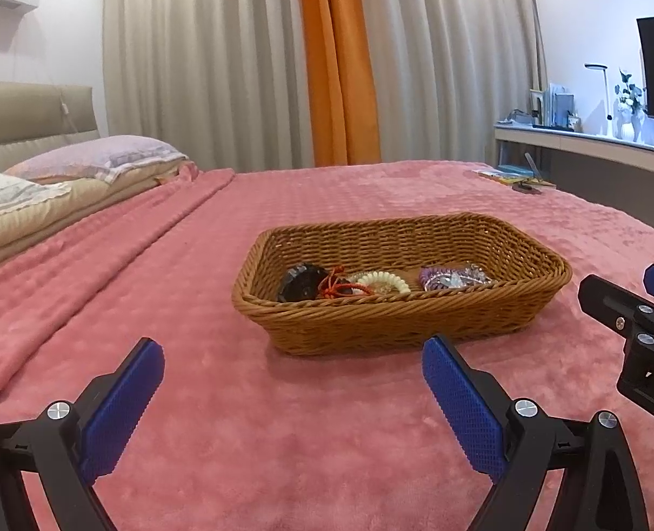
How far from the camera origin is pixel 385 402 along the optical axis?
0.21 meters

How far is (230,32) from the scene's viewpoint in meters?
1.62

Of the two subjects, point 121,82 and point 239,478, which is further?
point 121,82

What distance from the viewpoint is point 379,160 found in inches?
80.21

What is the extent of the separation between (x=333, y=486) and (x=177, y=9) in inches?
95.14

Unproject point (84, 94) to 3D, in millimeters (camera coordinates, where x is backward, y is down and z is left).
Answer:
(-1207, -880, 1239)

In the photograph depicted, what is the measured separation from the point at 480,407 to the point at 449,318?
175 millimetres

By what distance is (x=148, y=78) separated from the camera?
1.68 meters

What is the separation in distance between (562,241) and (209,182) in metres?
1.12

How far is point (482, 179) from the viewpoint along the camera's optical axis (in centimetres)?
100.2

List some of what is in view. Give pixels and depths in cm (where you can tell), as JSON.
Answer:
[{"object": "cream bead bracelet", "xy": [381, 281]}, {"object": "brown wicker basket", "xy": [402, 323], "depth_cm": 24.0}, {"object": "pink bedspread", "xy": [267, 458], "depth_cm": 17.0}, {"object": "purple bracelet", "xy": [443, 277]}, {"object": "black bracelet", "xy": [302, 283]}]

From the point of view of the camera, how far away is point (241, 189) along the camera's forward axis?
103.6cm

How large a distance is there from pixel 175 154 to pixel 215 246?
987 mm

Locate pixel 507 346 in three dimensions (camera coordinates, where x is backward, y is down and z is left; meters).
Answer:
(-0.247, 0.070, -0.155)

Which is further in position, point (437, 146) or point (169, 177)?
point (437, 146)

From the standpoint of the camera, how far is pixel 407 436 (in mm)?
181

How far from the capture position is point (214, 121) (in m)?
1.85

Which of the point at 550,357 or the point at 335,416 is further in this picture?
the point at 550,357
